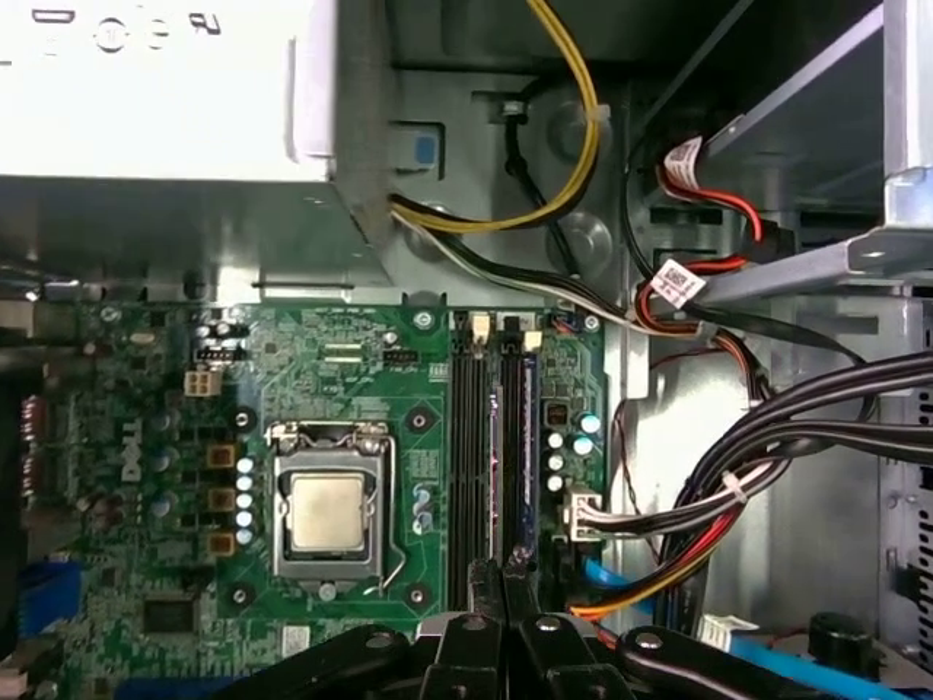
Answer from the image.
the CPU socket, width around 0.049 metres
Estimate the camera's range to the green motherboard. around 0.243 metres
